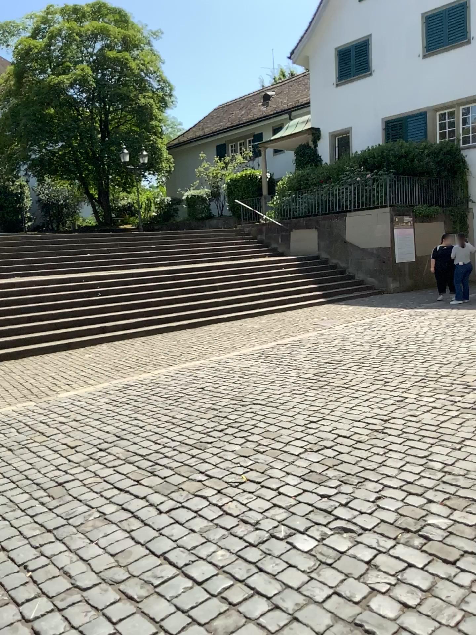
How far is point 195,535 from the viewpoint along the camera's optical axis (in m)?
2.84

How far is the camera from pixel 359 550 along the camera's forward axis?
258 centimetres

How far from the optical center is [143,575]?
2.52 metres

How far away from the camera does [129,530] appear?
2.94 metres

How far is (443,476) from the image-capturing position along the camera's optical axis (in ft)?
10.9

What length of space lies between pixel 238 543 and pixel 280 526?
0.27 meters

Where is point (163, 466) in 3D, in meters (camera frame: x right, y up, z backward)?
(-0.56, -1.12, -3.90)

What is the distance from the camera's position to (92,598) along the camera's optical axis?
239 cm

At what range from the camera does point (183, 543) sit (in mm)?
2777

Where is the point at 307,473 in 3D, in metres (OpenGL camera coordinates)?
(0.46, -1.07, -3.55)

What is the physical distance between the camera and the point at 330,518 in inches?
115

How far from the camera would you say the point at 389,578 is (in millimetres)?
2350

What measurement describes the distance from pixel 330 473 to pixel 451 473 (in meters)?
0.77

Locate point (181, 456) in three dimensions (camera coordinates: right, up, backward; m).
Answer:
(-0.45, -1.09, -4.07)
